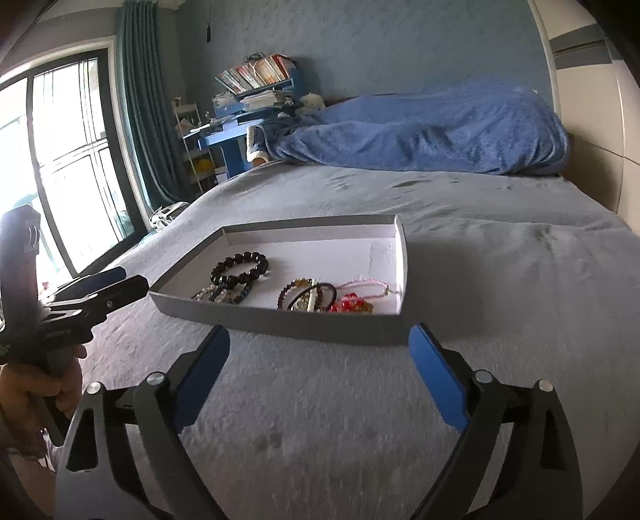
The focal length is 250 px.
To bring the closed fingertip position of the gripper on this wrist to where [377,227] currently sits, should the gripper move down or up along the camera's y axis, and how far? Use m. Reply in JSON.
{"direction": "up", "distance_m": 0.086}

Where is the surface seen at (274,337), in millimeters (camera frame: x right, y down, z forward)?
(-39, 69, 218)

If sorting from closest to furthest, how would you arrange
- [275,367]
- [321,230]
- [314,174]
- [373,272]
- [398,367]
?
[398,367]
[275,367]
[373,272]
[321,230]
[314,174]

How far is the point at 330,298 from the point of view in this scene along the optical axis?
249 mm

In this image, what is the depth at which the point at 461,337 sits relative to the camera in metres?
0.176

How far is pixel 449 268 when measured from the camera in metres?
0.260

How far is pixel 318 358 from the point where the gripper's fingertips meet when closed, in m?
0.074

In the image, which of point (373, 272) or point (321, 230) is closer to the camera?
point (373, 272)

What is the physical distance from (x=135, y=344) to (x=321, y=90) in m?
1.875

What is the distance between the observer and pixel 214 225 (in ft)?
1.758

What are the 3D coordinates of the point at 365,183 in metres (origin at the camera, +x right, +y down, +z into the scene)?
(0.129, -0.213, 0.629)

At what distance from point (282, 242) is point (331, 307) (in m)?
0.192

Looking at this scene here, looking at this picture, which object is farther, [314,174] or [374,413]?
[314,174]

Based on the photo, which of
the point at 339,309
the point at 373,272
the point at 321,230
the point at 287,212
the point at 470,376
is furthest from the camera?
the point at 287,212

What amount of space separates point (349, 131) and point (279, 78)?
0.965 meters

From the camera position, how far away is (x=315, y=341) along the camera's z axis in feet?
0.679

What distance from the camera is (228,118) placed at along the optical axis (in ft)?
4.624

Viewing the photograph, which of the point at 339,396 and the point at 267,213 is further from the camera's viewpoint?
the point at 267,213

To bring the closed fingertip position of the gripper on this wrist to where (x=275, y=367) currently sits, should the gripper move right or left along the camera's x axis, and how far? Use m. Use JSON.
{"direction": "left", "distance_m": 0.035}

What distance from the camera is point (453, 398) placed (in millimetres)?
64

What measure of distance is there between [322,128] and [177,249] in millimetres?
828

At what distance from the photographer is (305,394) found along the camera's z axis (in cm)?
16.2

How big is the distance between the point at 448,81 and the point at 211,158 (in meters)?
2.136

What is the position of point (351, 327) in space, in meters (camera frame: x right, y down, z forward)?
(0.027, 0.049, 0.183)

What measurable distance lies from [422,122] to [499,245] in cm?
75.7

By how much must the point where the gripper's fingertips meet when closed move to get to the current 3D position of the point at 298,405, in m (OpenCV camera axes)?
(-0.014, 0.066, 0.025)

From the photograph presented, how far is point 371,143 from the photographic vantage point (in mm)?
865
